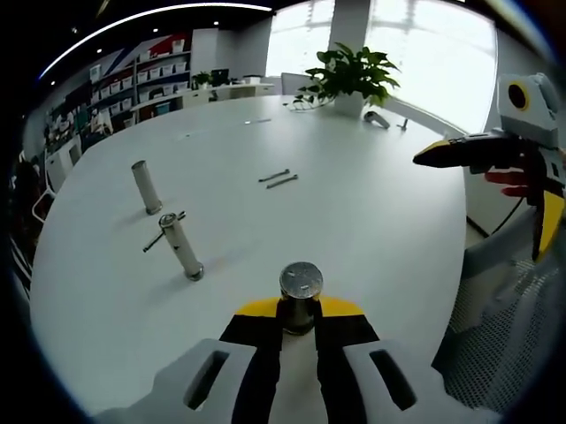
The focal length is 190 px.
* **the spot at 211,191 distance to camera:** 8.9 inches
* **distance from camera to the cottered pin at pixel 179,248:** 4.3 inches
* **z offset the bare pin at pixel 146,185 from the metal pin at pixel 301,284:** 3.1 inches
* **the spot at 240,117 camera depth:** 20.9 inches
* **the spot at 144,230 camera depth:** 6.4 inches
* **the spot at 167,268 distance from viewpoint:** 5.4 inches
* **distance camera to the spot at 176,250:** 4.3 inches
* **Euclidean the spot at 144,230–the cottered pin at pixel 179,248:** 4.2 inches
